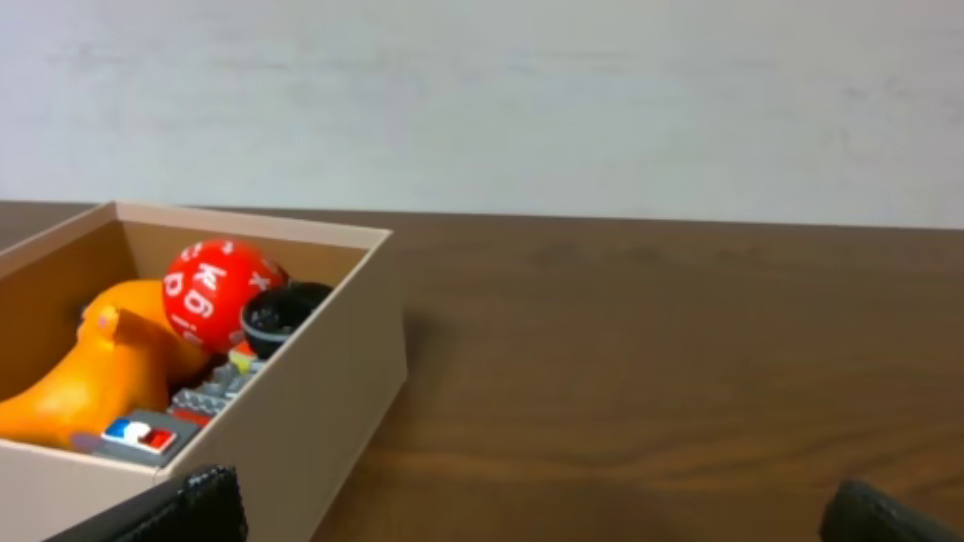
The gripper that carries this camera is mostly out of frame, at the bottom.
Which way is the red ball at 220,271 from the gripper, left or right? left
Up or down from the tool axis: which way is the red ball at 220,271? down
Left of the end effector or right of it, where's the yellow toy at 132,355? left
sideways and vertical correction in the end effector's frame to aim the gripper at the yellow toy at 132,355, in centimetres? left by 19.1, down by 7.8
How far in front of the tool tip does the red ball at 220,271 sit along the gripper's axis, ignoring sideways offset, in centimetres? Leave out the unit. 22.2
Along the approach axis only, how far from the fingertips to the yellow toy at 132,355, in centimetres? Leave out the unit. 18.3
